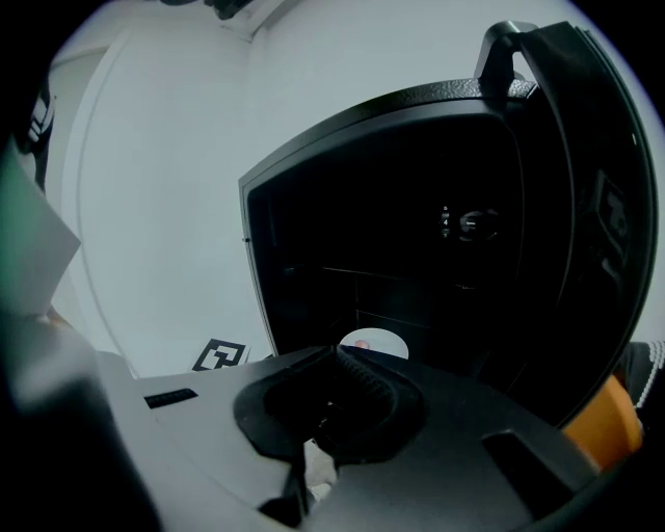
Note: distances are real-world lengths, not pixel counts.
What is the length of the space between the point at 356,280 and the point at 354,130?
44.2cm

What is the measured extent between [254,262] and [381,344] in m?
0.327

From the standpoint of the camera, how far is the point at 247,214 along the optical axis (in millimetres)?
240

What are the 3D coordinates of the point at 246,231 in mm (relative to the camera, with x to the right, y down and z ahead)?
(-154, -61, 252)

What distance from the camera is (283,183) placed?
7.77 inches

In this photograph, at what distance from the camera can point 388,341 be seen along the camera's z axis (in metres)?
0.346

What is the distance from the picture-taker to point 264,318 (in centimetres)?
29.7

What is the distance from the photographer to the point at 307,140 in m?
0.134

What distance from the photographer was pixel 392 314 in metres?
0.458

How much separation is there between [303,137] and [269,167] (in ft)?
0.228

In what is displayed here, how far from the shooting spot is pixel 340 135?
11.2 cm

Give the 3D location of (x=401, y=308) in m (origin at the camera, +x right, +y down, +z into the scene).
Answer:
(0.198, 0.124, 0.434)

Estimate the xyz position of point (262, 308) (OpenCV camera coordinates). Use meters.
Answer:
(-0.141, 0.083, 0.286)

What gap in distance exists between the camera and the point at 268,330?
30.1 centimetres

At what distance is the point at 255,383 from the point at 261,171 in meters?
0.239

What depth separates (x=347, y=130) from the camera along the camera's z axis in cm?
10.7
